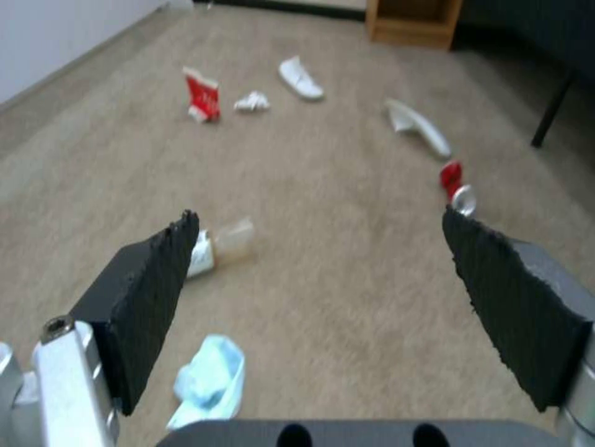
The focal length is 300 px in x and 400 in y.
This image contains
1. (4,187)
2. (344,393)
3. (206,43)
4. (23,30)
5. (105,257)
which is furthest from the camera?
(206,43)

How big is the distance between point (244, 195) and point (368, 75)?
29.86 inches

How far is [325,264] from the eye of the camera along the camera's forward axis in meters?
0.57

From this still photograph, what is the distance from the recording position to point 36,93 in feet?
3.02

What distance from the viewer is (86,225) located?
1.946 ft

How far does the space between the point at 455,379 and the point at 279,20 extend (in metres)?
1.57

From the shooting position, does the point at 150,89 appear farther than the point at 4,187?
Yes

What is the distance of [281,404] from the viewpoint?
0.41 m

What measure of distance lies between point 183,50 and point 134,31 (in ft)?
1.02

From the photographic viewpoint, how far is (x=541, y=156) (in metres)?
0.88

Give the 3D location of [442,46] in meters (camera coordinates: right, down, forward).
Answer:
(0.712, -0.654, 1.482)

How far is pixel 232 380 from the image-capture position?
394mm

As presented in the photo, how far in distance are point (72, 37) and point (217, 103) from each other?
63.8cm

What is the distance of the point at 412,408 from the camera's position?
0.42m

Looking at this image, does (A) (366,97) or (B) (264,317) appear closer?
(B) (264,317)

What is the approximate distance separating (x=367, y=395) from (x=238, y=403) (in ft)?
0.59

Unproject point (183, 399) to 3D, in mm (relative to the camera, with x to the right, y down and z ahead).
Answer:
(-149, 171, 390)

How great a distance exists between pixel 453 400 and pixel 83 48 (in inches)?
54.06

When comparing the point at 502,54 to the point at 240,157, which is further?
the point at 502,54

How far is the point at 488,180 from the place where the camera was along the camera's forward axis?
0.78 meters

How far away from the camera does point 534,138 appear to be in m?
0.92

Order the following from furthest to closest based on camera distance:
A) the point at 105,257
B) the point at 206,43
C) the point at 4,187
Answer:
1. the point at 206,43
2. the point at 4,187
3. the point at 105,257

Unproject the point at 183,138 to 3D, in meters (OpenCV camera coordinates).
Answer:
(-0.313, -0.174, 0.820)
